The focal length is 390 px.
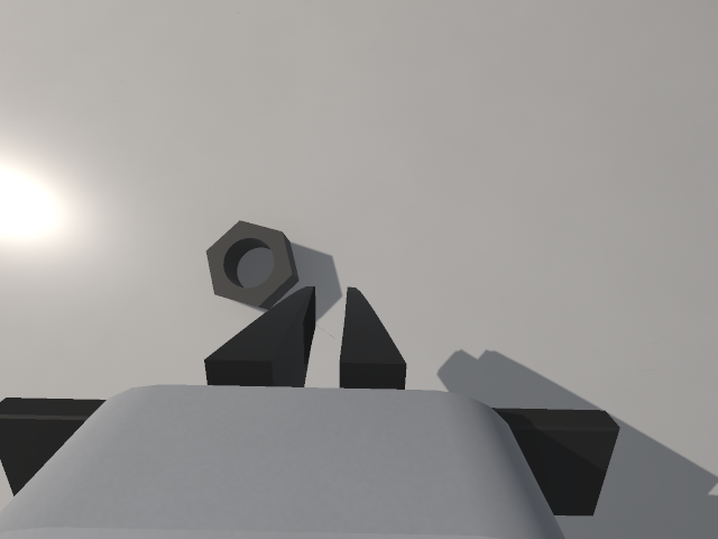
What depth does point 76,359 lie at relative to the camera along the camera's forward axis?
20.4 centimetres

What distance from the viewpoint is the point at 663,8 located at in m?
0.234

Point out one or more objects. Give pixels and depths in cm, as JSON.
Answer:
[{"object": "nut", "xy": [232, 254], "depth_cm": 19.9}]

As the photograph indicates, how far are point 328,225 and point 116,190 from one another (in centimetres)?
12.2

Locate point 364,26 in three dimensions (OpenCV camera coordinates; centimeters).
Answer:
(0.3, -14.6, 23.6)

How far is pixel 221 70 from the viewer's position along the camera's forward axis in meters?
0.232

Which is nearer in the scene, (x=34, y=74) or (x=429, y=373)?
(x=429, y=373)

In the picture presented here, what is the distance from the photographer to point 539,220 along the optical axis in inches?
8.35

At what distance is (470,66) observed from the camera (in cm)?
23.0

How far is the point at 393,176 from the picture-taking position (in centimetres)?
21.8

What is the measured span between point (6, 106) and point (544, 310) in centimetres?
32.8

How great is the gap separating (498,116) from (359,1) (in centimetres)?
11.1

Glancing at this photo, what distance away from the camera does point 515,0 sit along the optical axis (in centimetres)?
23.7

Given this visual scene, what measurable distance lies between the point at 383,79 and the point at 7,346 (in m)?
0.252

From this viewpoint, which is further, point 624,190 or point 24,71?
point 24,71

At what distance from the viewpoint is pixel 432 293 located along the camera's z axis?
20.6 cm

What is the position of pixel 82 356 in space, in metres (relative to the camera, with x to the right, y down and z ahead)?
(-0.144, 0.045, 0.204)
